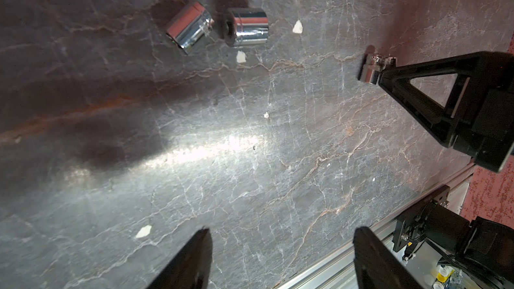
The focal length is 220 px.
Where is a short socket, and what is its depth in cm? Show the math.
Position in the image: (191, 24)
Opposite edges: (174, 42), (206, 10)
Apparent size = √((206 - 174)² + (42 - 10)²) = 45 px
Actual size ≈ 2.1 cm
Distance = focal length · actual size / apparent size = 220 · 2.1 / 45 = 10.3 cm
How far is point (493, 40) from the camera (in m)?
0.417
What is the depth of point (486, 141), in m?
0.138
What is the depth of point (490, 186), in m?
0.589
